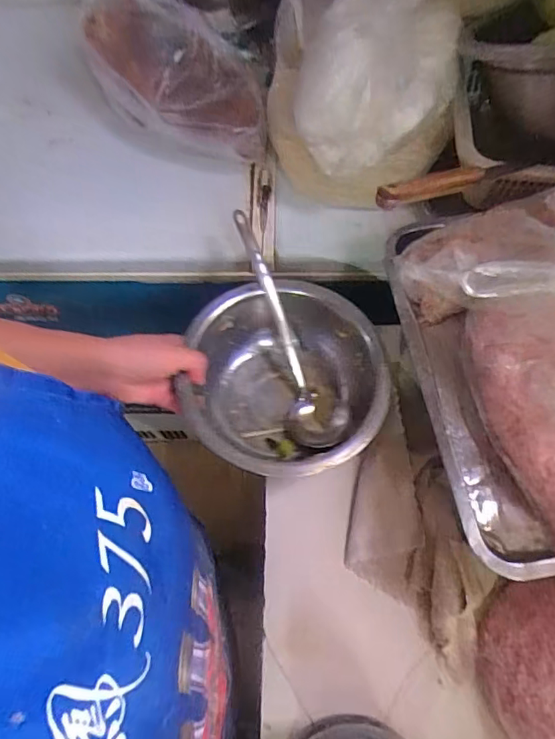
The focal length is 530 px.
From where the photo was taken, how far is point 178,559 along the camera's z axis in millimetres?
294

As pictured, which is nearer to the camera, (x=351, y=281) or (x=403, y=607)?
(x=403, y=607)

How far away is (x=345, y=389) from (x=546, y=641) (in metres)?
0.32

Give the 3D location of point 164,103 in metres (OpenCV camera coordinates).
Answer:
(-0.146, -0.344, 0.684)

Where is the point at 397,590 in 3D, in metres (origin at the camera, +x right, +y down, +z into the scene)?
(0.126, 0.232, 0.557)

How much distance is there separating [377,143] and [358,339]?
0.22 metres

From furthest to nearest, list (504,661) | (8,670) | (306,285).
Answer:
(306,285) > (504,661) > (8,670)

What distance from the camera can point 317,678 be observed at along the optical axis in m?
0.53

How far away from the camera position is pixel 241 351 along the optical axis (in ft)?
2.16

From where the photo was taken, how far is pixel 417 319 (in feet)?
1.95

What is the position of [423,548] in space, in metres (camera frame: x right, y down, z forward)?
(0.158, 0.194, 0.571)

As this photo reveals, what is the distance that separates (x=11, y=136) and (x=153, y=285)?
0.41 metres

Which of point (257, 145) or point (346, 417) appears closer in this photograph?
point (346, 417)

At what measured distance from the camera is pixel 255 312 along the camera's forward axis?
0.62 metres

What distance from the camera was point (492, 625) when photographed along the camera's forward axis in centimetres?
52.1

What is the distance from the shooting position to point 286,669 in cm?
53.3

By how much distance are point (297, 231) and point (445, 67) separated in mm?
256

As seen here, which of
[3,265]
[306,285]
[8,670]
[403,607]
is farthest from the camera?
[3,265]

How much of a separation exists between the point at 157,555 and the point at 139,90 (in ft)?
2.03

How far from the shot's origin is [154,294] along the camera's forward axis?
75.4cm

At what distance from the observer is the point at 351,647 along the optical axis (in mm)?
540

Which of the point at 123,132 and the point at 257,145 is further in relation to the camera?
the point at 123,132

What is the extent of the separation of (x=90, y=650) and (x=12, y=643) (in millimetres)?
35
